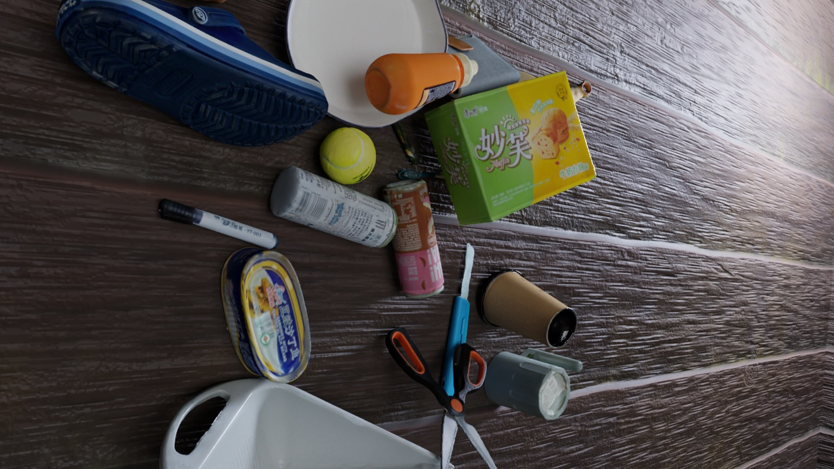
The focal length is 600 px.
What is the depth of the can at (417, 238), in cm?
77.1
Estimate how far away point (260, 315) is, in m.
0.62
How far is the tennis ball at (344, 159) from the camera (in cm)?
69.3
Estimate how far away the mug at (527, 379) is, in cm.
91.9
